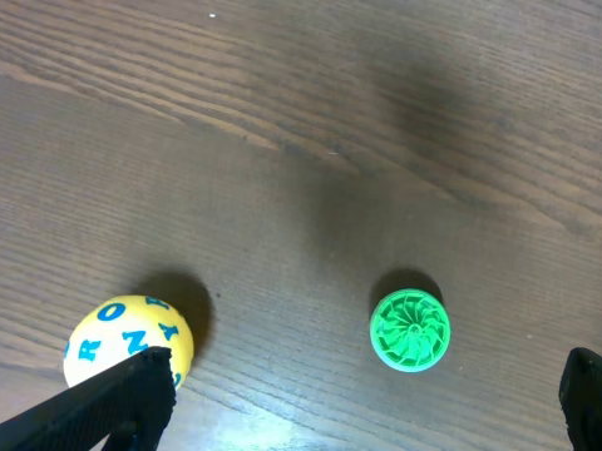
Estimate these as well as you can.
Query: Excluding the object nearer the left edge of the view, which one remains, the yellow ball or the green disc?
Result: the green disc
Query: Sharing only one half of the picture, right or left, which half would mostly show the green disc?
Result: right
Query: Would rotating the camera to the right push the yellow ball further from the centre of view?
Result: yes
